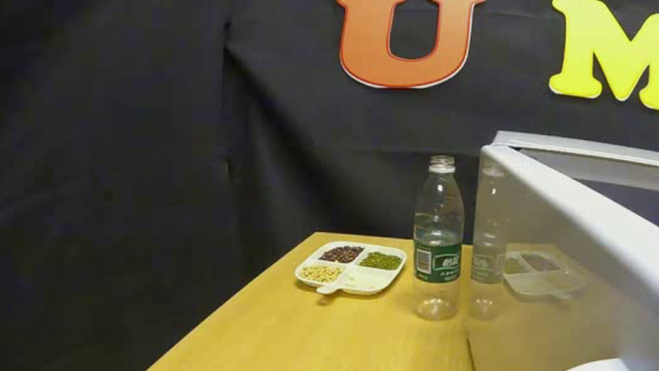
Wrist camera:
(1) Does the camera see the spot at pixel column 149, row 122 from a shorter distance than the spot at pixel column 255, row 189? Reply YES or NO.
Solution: YES
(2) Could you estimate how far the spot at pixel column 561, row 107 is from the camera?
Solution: around 26.4 inches
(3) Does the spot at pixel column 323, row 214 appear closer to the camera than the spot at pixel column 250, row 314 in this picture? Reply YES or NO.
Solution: NO
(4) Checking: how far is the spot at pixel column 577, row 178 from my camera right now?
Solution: around 12.1 inches
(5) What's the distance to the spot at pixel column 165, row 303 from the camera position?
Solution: around 29.9 inches
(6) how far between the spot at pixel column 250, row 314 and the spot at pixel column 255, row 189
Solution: around 16.6 inches
